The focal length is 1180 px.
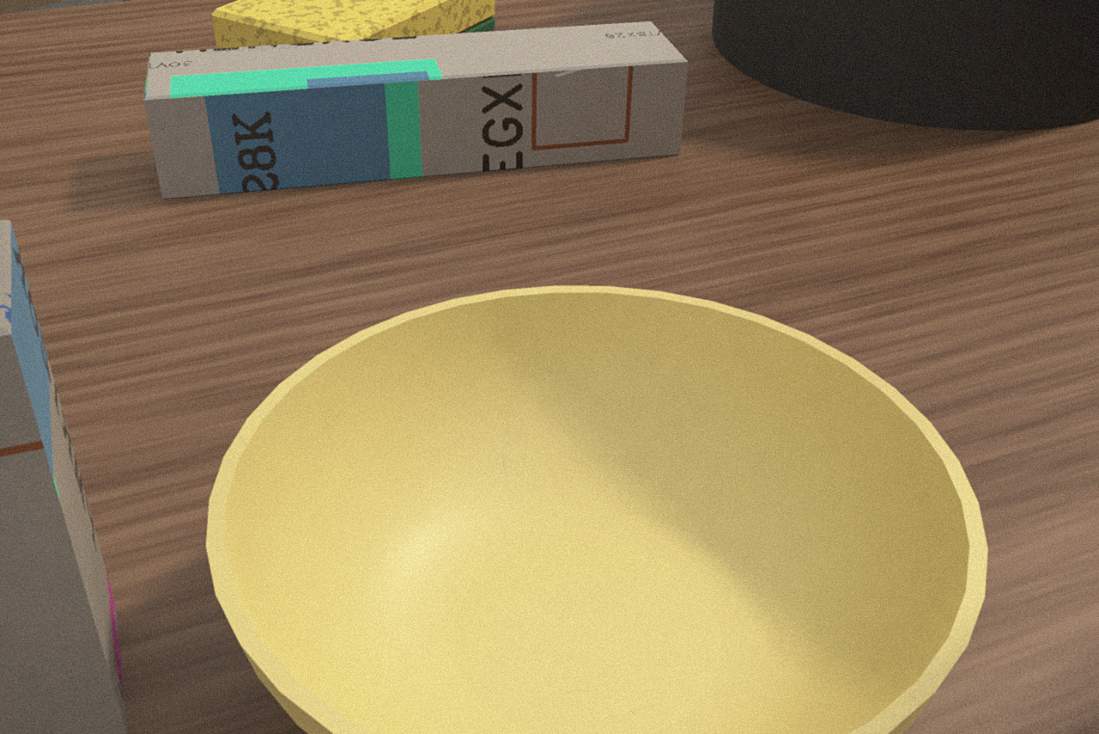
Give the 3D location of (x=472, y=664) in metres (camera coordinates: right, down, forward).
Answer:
(-0.015, 0.058, 0.232)

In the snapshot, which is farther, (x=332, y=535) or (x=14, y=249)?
(x=332, y=535)

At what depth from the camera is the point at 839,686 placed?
0.709ft

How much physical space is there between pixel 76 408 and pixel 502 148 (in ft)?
0.587

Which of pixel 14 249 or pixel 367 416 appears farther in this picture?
pixel 367 416

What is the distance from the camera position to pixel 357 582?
0.240 m

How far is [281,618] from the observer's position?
0.214 meters

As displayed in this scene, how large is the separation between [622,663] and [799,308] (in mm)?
152

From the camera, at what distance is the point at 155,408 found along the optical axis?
1.002 feet

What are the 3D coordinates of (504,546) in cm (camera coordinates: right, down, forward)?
(-1.0, 3.9, 25.9)

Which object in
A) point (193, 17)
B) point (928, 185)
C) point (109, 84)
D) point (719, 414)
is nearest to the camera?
point (719, 414)

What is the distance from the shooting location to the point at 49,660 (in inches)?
7.99

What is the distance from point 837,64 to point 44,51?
33.8 cm

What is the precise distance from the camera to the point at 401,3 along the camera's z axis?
49.7 centimetres

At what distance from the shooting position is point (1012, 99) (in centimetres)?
45.4

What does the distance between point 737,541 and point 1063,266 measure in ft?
0.599

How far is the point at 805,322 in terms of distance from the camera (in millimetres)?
345
